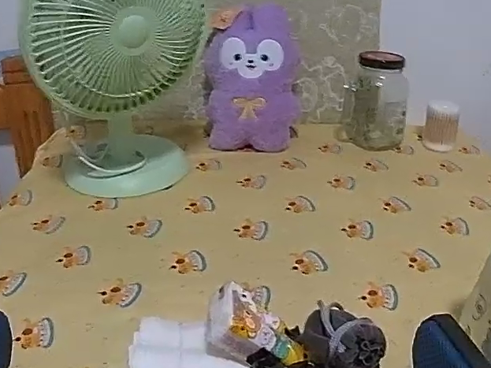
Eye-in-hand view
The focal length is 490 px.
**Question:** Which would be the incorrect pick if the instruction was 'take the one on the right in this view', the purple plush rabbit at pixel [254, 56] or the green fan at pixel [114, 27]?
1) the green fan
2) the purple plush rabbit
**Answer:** 1)

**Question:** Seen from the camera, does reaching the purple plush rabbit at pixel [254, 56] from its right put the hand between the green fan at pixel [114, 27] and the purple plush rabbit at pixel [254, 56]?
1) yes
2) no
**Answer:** 2)

